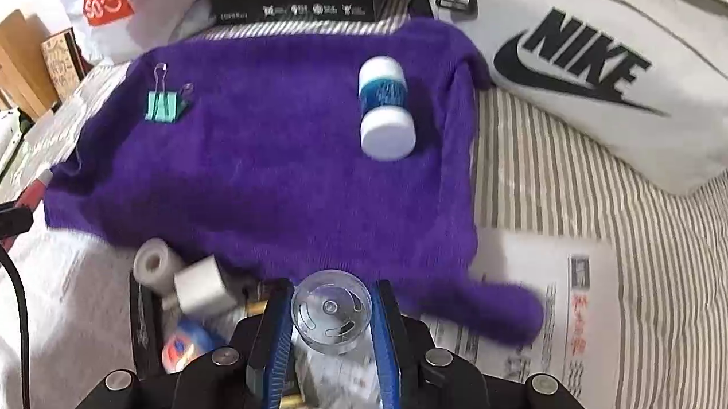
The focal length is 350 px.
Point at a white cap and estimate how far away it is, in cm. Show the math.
Position in the image: (387, 129)
Edge pixels: (361, 133), (415, 133)
Size in the image = 415 - 361 = 54 px
Real size ~ 3.5 cm
Distance from the camera = focal length * real size / size in the image = 350 * 3.5 / 54 = 22.7 cm
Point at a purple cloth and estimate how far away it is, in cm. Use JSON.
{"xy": [263, 178], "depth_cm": 24.7}
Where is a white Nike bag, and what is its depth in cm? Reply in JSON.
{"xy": [600, 7], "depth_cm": 15.9}
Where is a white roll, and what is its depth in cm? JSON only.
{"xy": [154, 269], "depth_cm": 19.6}
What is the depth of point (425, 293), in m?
0.159
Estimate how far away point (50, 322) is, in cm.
20.6
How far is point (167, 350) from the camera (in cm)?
17.2
